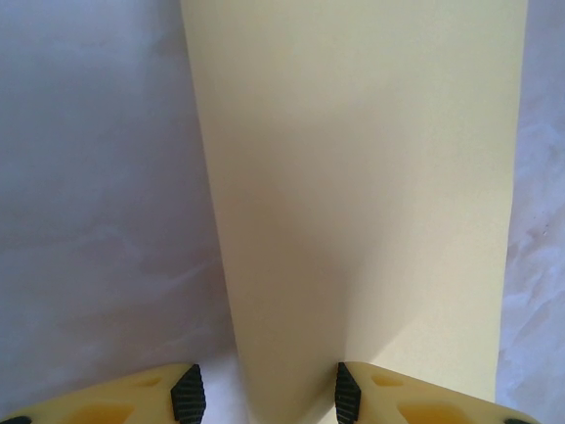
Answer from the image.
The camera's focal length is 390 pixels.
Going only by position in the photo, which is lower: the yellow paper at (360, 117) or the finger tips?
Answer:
the finger tips
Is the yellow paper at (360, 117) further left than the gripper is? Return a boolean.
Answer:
false
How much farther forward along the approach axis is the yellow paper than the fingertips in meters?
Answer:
0.023m
